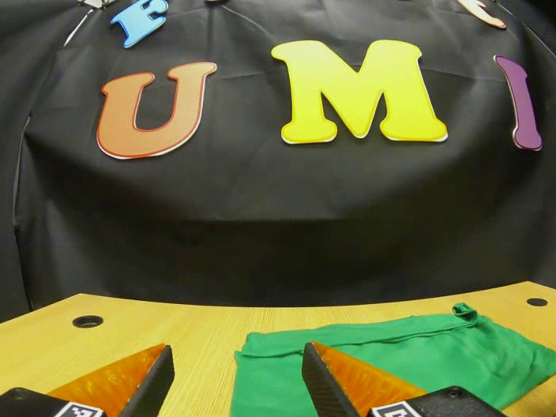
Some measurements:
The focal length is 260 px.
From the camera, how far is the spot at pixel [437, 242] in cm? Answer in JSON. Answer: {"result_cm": 47}
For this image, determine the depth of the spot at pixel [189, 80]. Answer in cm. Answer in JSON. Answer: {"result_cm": 51}
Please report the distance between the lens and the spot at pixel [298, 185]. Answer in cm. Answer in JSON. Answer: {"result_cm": 49}
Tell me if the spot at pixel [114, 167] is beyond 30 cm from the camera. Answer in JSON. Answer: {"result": true}
